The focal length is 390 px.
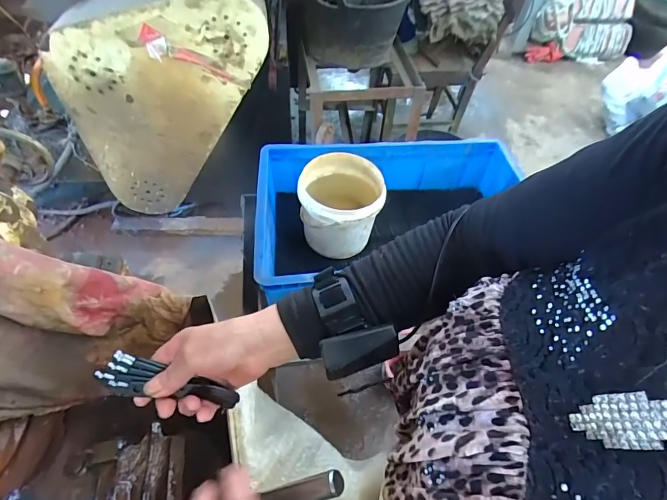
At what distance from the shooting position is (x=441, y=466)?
0.214 metres

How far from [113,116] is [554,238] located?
1230 mm

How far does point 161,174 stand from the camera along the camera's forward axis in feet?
4.372

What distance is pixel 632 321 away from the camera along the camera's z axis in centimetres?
18.2

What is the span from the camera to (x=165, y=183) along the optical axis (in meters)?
1.370

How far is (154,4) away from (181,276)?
2.978 ft

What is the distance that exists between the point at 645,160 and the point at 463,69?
1779 mm

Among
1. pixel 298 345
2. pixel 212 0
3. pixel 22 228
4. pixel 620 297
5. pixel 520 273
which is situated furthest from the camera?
pixel 212 0

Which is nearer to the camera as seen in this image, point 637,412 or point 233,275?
point 637,412

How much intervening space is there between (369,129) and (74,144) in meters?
1.422

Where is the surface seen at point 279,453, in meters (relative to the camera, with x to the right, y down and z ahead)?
(-0.071, 0.267, 0.513)

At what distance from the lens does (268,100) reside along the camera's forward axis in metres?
1.248

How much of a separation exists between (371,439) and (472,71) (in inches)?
63.02

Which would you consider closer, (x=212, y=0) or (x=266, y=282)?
(x=266, y=282)

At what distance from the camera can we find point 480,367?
0.755ft

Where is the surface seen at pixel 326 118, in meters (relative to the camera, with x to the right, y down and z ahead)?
(-0.038, -0.708, 2.118)

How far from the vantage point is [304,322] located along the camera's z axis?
0.359 meters

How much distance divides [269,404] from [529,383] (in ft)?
1.672

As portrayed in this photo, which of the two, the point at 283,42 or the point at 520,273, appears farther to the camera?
the point at 283,42

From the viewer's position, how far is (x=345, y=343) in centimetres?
34.5

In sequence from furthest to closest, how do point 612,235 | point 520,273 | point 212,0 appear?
point 212,0 → point 520,273 → point 612,235

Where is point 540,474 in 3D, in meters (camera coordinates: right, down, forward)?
(0.097, 0.105, 0.184)

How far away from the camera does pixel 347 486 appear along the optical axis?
0.528m
